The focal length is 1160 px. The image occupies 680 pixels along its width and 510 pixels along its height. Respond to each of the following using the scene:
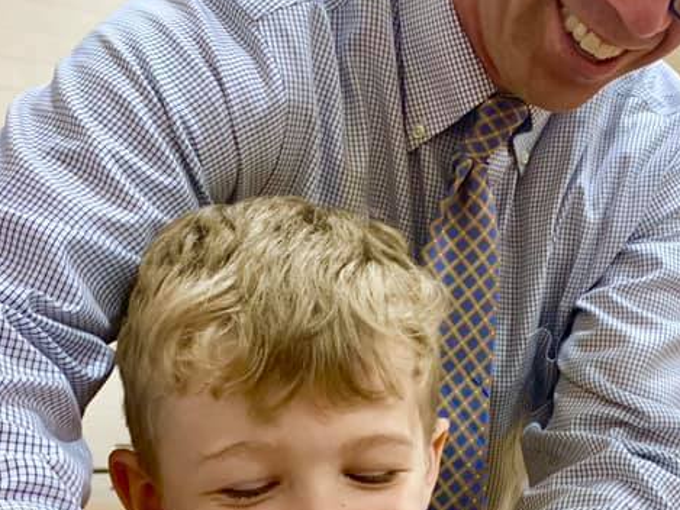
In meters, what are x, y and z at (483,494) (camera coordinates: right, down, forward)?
(0.13, 0.23, 1.07)

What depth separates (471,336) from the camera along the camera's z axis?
3.38 ft

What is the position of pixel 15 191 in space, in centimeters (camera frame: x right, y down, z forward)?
(-22, -4, 81)

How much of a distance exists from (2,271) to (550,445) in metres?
0.53

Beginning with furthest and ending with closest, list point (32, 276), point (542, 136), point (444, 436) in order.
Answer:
1. point (542, 136)
2. point (444, 436)
3. point (32, 276)

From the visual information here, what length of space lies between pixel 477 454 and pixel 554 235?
0.23 m

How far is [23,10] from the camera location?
288 inches

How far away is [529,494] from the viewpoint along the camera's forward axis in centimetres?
101

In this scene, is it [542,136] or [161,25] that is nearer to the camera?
[161,25]

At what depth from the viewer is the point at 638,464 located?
3.26 feet

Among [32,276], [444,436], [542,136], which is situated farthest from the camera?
[542,136]

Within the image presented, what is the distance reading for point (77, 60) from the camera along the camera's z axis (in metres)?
0.93

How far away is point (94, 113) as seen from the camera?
88cm

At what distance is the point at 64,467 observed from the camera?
0.66m

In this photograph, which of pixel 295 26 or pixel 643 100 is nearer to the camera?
pixel 295 26

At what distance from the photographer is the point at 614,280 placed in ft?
3.66

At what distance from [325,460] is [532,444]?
39 centimetres

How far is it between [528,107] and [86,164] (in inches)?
16.8

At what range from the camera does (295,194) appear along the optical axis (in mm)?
1021

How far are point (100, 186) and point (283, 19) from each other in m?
0.24

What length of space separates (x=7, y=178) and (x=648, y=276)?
597 mm

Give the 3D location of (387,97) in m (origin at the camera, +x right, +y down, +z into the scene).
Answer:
(0.04, -0.14, 1.05)
